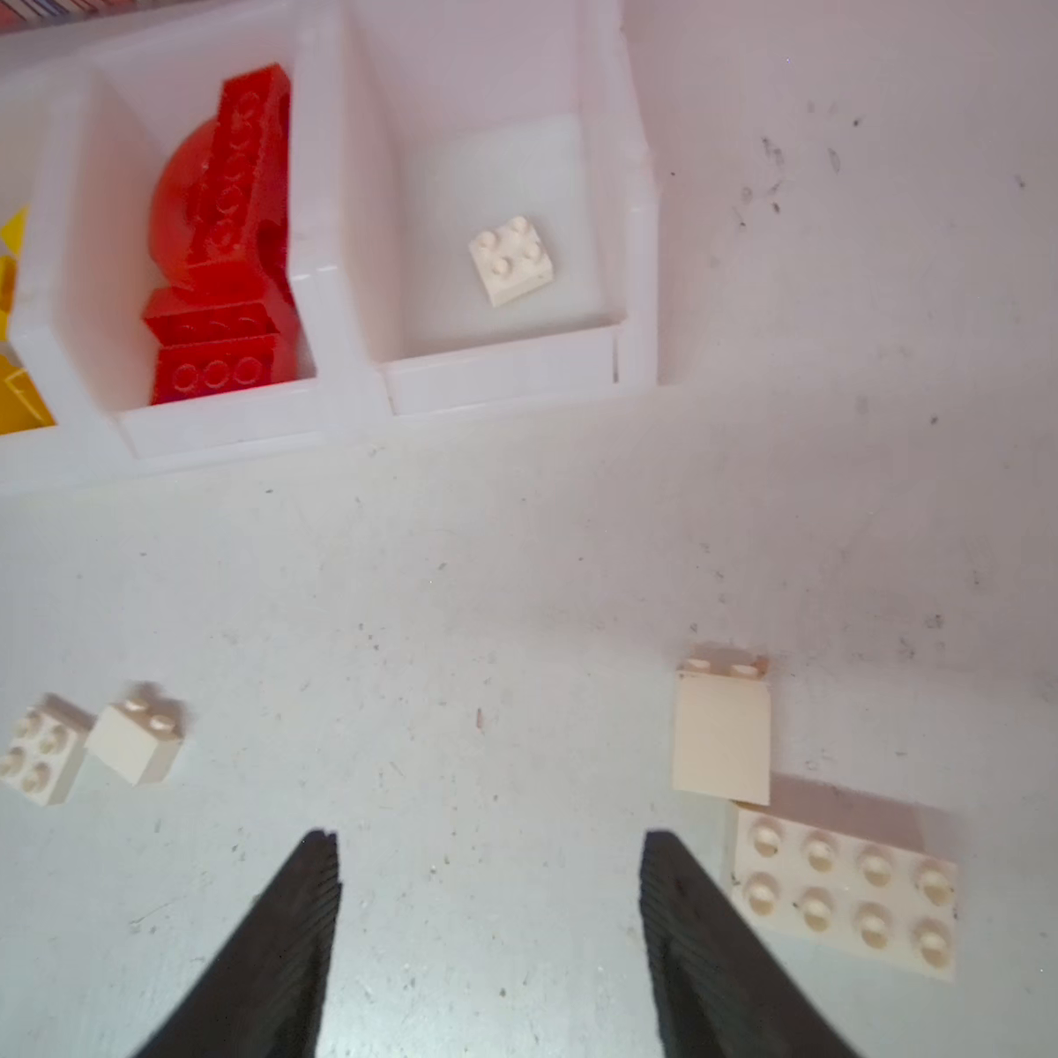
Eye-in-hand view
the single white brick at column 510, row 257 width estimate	3.2 centimetres
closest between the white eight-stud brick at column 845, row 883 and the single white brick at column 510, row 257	The white eight-stud brick
